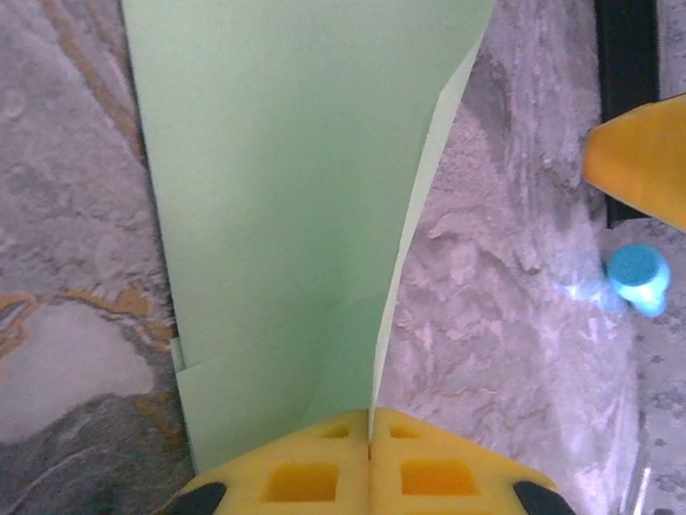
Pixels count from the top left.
Camera distance of the paper plane at (272, 215)? Give it in mm. A rough figure will do.
=> 96 mm.
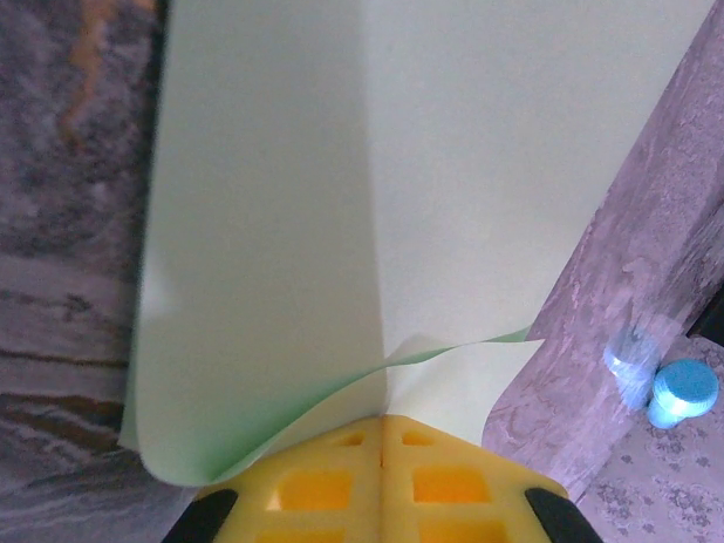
Camera distance of the point at (483, 70)? Give it in mm. A rough figure will do.
=> 59 mm.
